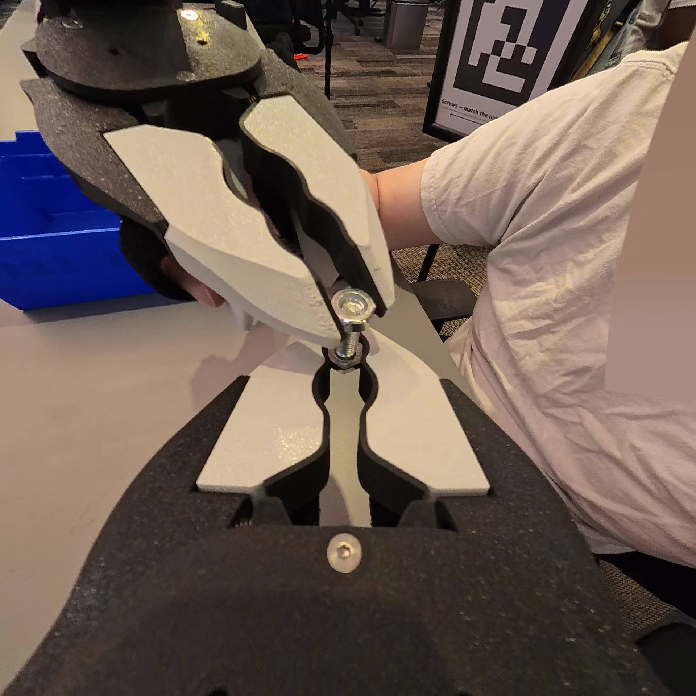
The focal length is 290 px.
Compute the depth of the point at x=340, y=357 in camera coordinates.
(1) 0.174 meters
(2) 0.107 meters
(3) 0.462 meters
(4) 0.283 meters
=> 2
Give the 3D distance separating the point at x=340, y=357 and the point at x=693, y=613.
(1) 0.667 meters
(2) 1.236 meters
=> 1
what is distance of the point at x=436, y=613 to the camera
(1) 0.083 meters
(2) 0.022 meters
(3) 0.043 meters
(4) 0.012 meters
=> 3
